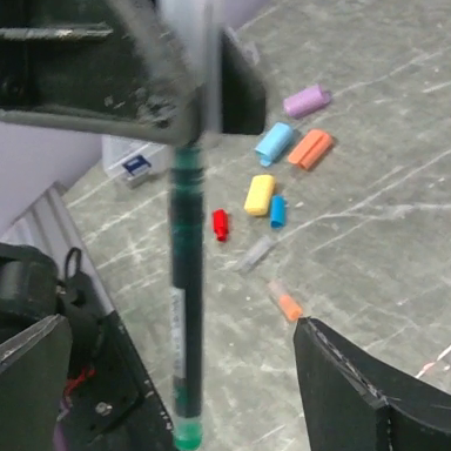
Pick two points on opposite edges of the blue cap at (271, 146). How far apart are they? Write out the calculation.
True size ~ 4.5 cm
Edge pixels: (260, 161), (289, 126)
Apparent size = sqrt((289 - 260)**2 + (161 - 126)**2) = 45 px
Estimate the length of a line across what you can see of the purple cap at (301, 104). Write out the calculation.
True size ~ 4.5 cm
Edge pixels: (286, 112), (327, 91)
Apparent size = sqrt((327 - 286)**2 + (112 - 91)**2) = 46 px
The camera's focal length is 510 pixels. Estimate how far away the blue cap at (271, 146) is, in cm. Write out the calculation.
Distance from the camera = focal length * true size / apparent size = 510 * 4.5 / 45 = 51.0 cm
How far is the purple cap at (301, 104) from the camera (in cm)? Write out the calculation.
Distance from the camera = focal length * true size / apparent size = 510 * 4.5 / 46 = 49.9 cm
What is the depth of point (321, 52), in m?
0.57
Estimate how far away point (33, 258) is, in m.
0.44
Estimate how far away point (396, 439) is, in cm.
7.2
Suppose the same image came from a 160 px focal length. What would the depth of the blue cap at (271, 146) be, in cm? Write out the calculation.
Distance from the camera = focal length * true size / apparent size = 160 * 4.5 / 45 = 16.0 cm
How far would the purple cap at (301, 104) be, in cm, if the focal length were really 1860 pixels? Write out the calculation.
Distance from the camera = focal length * true size / apparent size = 1860 * 4.5 / 46 = 182.0 cm
